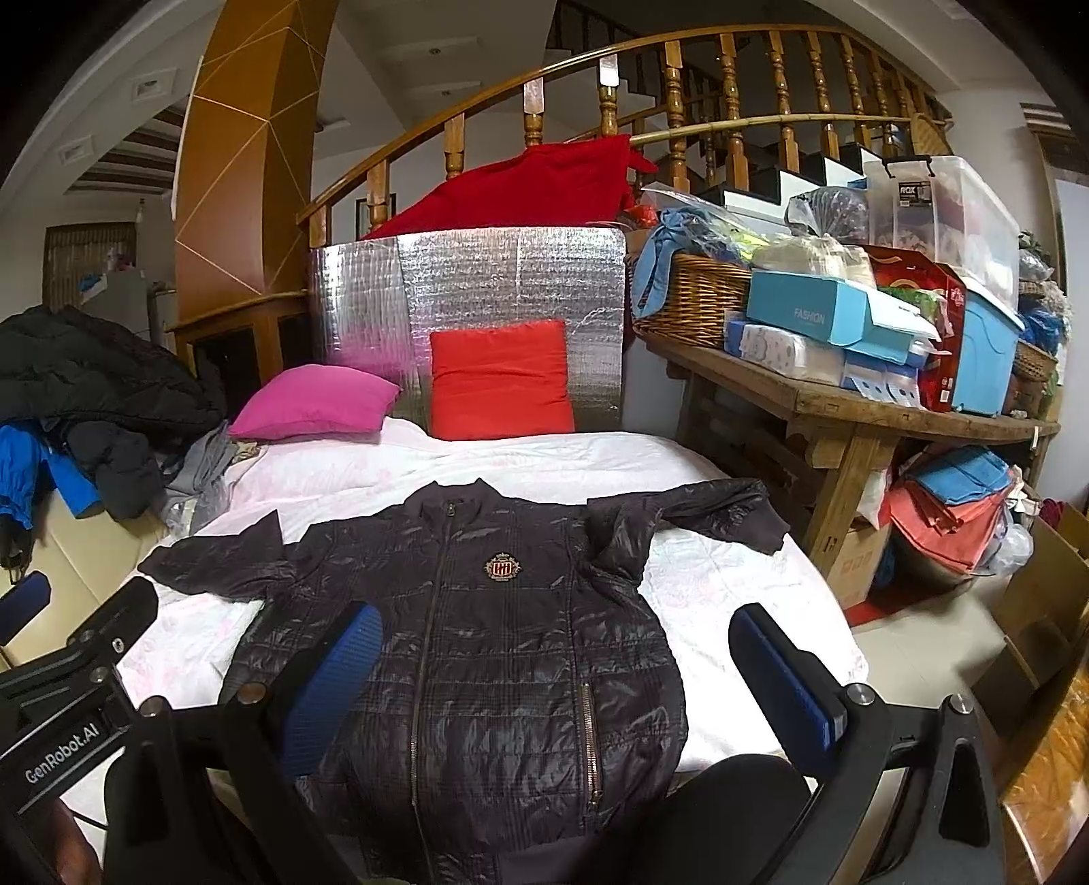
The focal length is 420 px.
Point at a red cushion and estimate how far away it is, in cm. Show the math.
Location: (497, 382)
Opposite edges: (432, 387), (567, 375)
Apparent size = sqrt((567 - 432)^2 + (387 - 375)^2) = 136 px
True size: about 38.0 cm
Distance = focal length * true size / apparent size = 420 * 38.0 / 136 = 117.4 cm
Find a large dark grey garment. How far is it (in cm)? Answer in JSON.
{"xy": [516, 717], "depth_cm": 34.7}
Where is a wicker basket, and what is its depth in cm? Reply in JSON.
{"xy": [705, 287], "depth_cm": 79.7}
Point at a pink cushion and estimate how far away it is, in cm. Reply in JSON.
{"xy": [307, 401], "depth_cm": 81.2}
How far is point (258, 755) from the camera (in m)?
0.049
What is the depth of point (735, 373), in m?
0.719
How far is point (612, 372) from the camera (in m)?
1.269
